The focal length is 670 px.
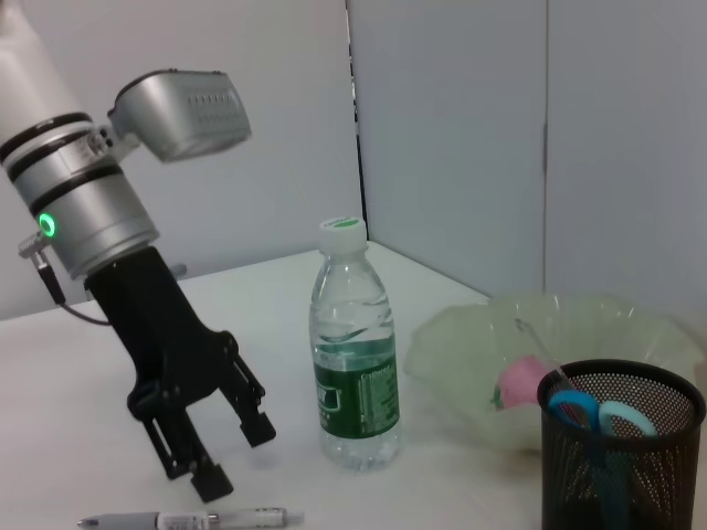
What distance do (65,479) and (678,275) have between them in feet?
1.601

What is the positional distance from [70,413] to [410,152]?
495 millimetres

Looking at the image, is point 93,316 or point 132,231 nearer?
point 132,231

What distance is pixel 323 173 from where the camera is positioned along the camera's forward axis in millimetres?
967

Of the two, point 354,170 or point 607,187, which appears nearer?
point 607,187

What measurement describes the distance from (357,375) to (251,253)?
1.754 ft

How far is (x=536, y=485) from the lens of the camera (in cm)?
45.2

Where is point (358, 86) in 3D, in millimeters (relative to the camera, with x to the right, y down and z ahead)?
(-3, -253, 942)

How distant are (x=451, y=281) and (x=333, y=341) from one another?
395 mm

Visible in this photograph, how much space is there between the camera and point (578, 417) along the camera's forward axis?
13.96 inches

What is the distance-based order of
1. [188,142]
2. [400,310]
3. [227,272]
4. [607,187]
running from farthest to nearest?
[227,272] → [400,310] → [607,187] → [188,142]

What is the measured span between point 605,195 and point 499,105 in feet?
0.524

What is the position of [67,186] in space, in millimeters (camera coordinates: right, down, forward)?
(-163, -45, 376)

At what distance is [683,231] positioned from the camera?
50.7 centimetres

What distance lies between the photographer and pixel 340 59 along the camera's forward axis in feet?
3.059

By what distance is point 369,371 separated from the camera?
450mm

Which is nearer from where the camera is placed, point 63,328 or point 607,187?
point 607,187

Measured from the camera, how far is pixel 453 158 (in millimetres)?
767

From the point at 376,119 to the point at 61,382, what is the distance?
51.6 cm

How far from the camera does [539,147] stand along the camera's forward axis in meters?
0.631

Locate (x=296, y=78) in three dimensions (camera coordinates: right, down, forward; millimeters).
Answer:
(-88, -256, 915)

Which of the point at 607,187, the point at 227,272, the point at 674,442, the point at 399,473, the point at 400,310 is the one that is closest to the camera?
the point at 674,442

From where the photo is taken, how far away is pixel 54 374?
667 millimetres
